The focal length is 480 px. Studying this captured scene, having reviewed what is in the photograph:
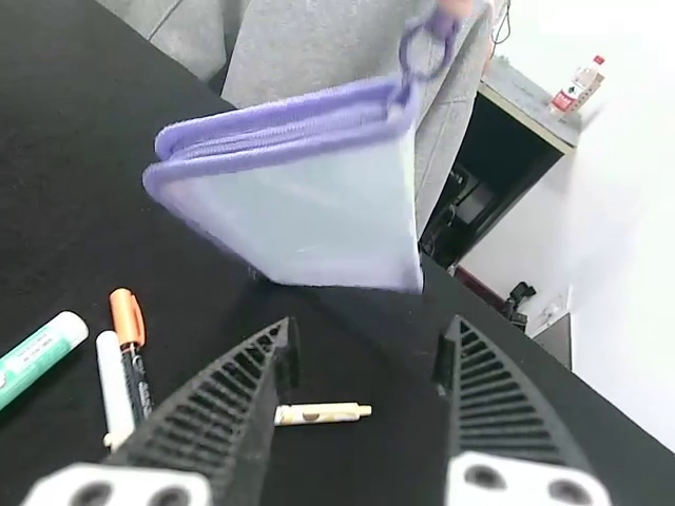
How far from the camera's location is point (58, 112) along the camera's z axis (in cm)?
38.4

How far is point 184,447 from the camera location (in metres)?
0.087

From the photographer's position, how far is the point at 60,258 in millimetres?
301

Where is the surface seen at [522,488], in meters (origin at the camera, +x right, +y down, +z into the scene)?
(0.029, 0.036, 0.073)

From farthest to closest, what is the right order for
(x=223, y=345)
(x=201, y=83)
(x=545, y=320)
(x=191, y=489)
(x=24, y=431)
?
(x=545, y=320)
(x=201, y=83)
(x=223, y=345)
(x=24, y=431)
(x=191, y=489)

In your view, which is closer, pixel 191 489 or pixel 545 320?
pixel 191 489

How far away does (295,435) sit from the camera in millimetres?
294

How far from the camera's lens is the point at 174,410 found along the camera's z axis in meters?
0.093

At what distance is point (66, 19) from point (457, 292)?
47.2 centimetres

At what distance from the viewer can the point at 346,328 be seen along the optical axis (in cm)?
37.3

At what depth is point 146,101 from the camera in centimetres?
44.7

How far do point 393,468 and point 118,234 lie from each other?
9.57 inches

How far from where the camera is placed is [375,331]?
0.386m

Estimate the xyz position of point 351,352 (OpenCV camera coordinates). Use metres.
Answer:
(0.014, 0.078, 0.359)

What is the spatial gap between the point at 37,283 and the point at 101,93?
21.4 centimetres

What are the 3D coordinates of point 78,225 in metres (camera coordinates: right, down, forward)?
(-0.171, -0.016, 0.323)

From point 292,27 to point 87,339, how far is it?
1.638 feet

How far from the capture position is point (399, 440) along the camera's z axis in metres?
0.327

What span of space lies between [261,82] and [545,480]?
66.3 centimetres

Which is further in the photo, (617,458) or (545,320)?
(545,320)

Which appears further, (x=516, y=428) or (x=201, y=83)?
(x=201, y=83)

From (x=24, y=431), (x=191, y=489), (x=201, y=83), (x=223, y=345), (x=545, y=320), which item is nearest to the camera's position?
(x=191, y=489)

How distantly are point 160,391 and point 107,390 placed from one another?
3.1cm
